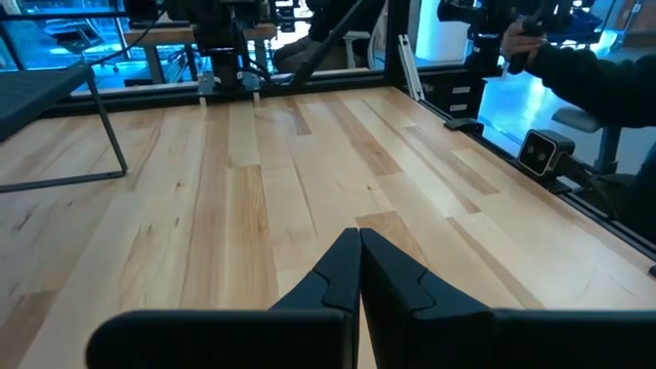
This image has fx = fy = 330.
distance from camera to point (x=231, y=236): 13.4 in
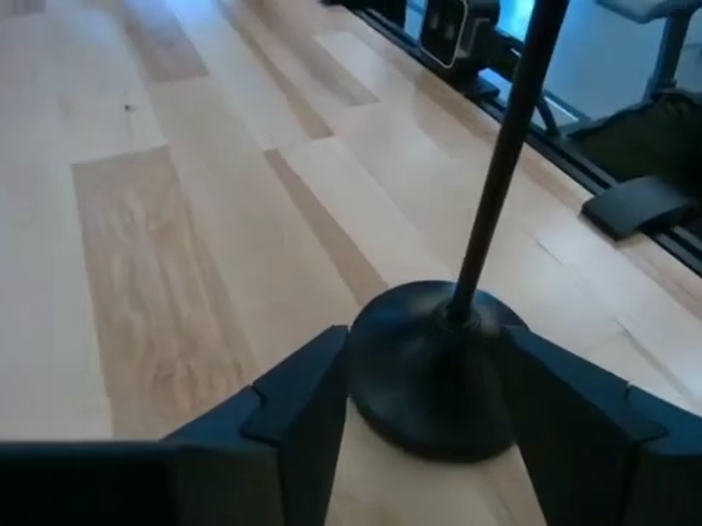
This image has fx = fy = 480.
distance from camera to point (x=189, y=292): 7.9 in
